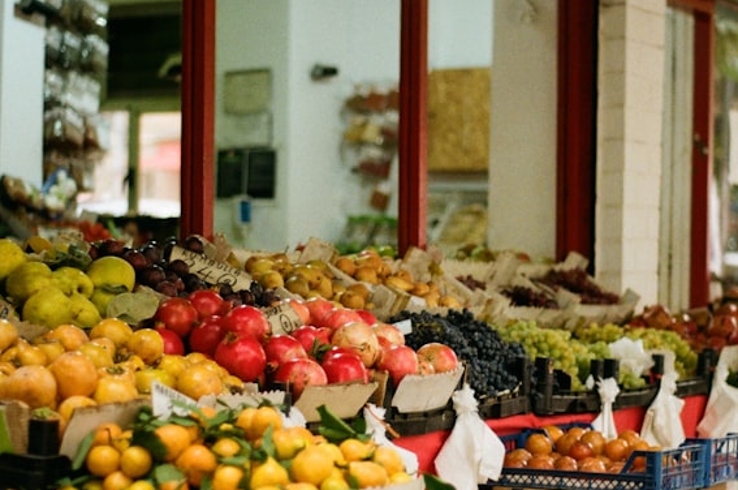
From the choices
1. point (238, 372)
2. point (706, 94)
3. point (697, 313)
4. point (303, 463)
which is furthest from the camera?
point (706, 94)

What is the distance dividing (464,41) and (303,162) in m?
1.69

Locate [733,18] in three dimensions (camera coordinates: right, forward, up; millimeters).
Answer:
(2762, 10699, 1712)

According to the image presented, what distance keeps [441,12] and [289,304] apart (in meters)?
6.02

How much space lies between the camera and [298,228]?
434 inches

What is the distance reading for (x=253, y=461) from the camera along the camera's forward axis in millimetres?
3263

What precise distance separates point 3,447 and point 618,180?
5.60m

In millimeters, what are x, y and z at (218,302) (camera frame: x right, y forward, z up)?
(-501, 4743, -192)

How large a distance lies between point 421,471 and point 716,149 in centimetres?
653

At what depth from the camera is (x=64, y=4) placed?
889cm

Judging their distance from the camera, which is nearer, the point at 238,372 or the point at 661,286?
the point at 238,372

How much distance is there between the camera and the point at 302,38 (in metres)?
11.3

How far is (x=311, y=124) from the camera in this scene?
1139cm

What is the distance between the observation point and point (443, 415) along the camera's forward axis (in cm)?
463

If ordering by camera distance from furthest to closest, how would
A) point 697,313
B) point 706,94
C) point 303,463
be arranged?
1. point 706,94
2. point 697,313
3. point 303,463

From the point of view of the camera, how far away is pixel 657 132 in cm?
874

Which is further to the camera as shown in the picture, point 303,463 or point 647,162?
point 647,162

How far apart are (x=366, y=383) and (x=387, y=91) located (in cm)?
732

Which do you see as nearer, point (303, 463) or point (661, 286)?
point (303, 463)

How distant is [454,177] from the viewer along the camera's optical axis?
10.1m

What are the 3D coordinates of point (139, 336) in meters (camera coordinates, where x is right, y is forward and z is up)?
(-0.67, 4.16, -0.27)

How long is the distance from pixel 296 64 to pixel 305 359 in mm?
7154

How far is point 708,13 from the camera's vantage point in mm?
9984
